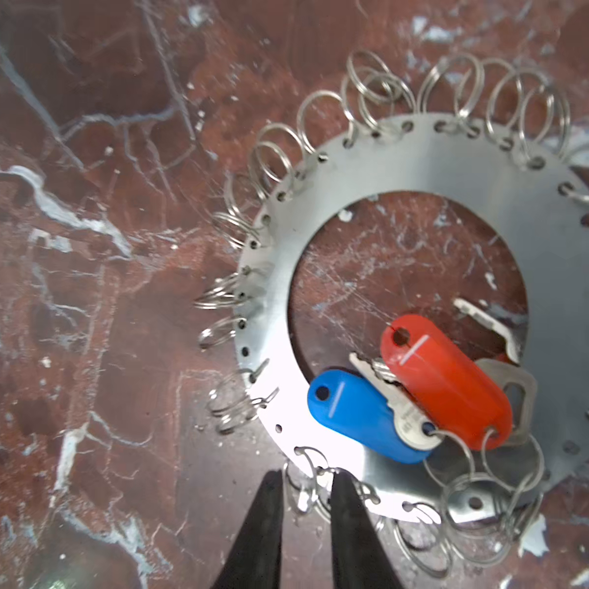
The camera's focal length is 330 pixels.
[request] If the camera were pointing due south, would the blue key seen at (349, 408) be west or east of the orange-red key seen at (463, 401)?
[reply] east
[request] Would the blue key seen at (349, 408) have to move leftward in the image to sit directly above or below the orange-red key seen at (463, 401)?
[reply] no
